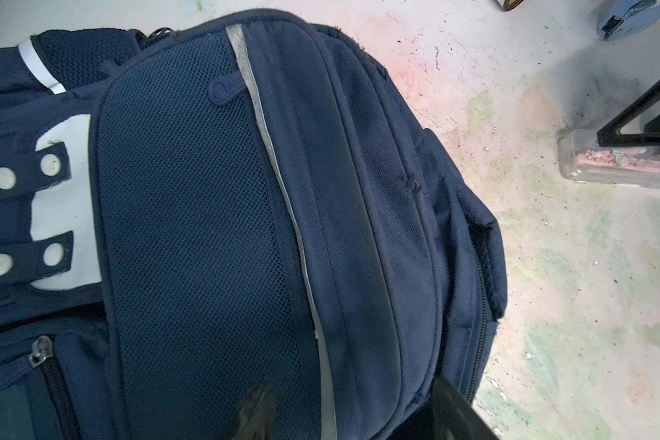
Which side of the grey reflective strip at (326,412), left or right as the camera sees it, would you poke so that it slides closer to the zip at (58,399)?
Right.
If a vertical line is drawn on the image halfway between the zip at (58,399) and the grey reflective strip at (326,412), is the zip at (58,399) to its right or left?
Left.
